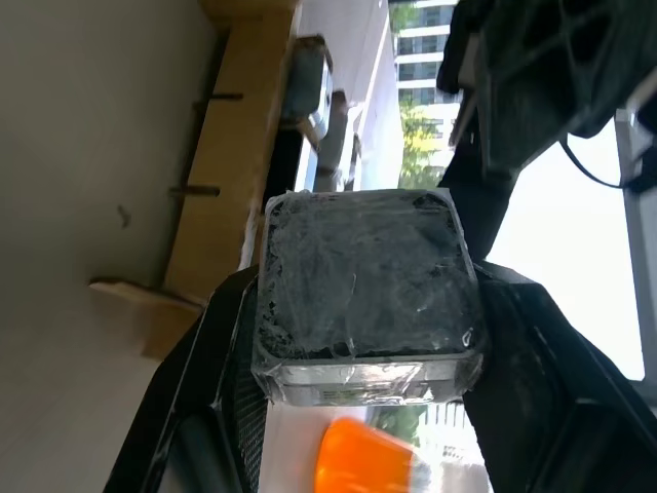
<question>Distance from the point at (375, 35) to the point at (318, 47)? Answer in inches. Leave out the unit.</question>
<answer>15.7</answer>
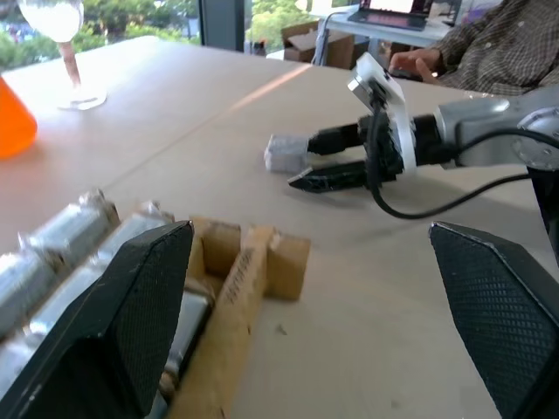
<question>Distance from the point at (61, 230) to the point at (415, 171)? Answer in inches. Leave out the unit.</question>
<answer>10.4</answer>
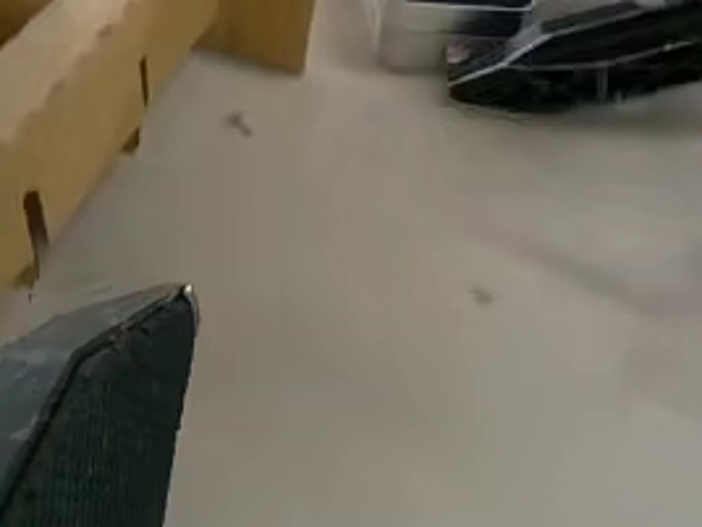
<question>Distance from the point at (17, 276) to the point at (239, 35)? Answer in inches. Leave out the unit.</question>
<answer>3.8</answer>
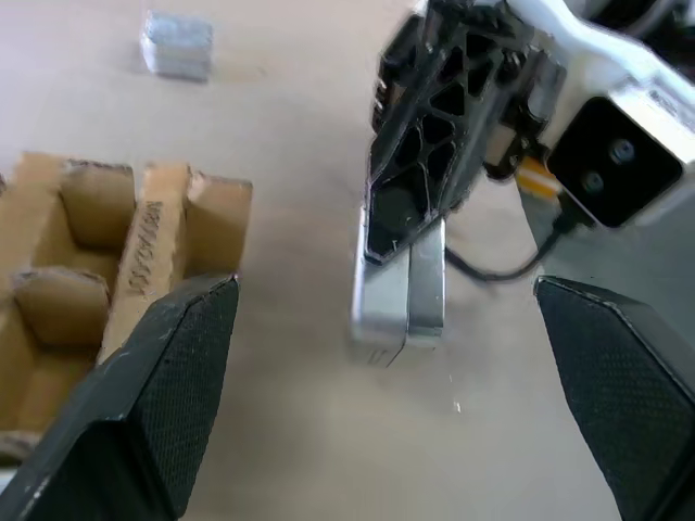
<question>Distance from the point at (406, 105) to the point at (497, 212)? Answer in inches. Leave out the unit.</question>
<answer>7.3</answer>
